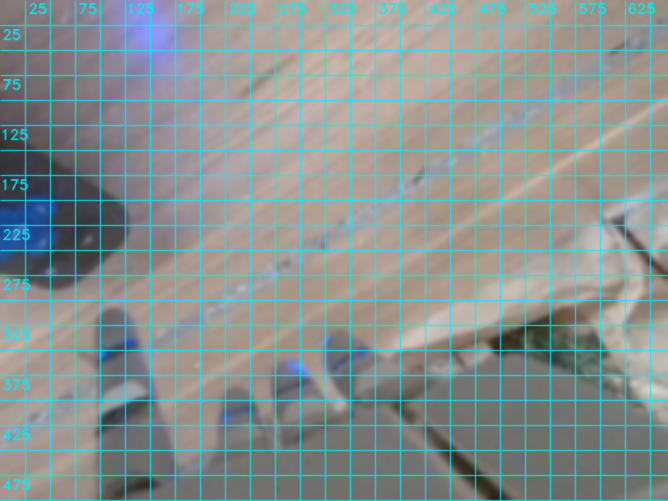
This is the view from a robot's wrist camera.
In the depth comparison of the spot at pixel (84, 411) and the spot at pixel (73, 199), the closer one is the spot at pixel (73, 199).
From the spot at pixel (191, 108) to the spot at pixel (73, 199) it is 2 in.
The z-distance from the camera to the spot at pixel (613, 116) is 16 in.
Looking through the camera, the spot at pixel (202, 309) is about 13 in away.
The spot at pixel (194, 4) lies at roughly 7 in from the camera.
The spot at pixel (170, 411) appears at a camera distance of 16 in.
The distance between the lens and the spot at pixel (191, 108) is 8 in.
